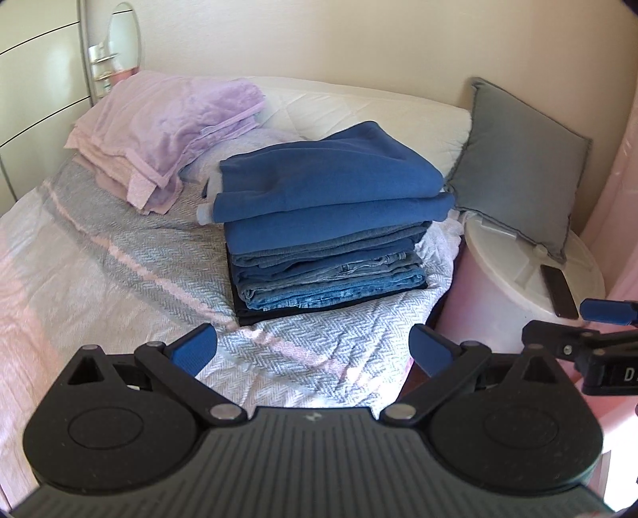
The blue sweater near (326, 175) and the white bin near (514, 286): which one is nearer to the camera?
Answer:
blue sweater
Is it the grey herringbone bedspread near (131, 275) or the surface at (296, 274) that's closer to the camera?
Answer:
surface at (296, 274)
How far does the surface at (217, 139) lie from the point of view of this shot, in centimeters? Roughly is fine. Just the number.
Answer:
68
What is the distance between the white bin near (514, 286) and the surface at (252, 373), measured point to point, in centimeters? Roughly is fine. Just the number.
Answer:
54
What's the depth of the surface at (447, 146) in this frame, in centimeters? Roughly is fine. Just the number.
Answer:
68
Estimate the depth separation of the surface at (75, 171) relative to the surface at (452, 34). Give it in centimeters. Roughly is fine. Just the number.
Answer:
11
Can you tell how far the surface at (252, 373) is from the camera, in centimeters? Roughly is fine. Just the number.
Answer:
39
How far does the surface at (439, 265) lie from the point of view of this shot, in centimeters? Roughly is fine. Just the number.
Answer:
52
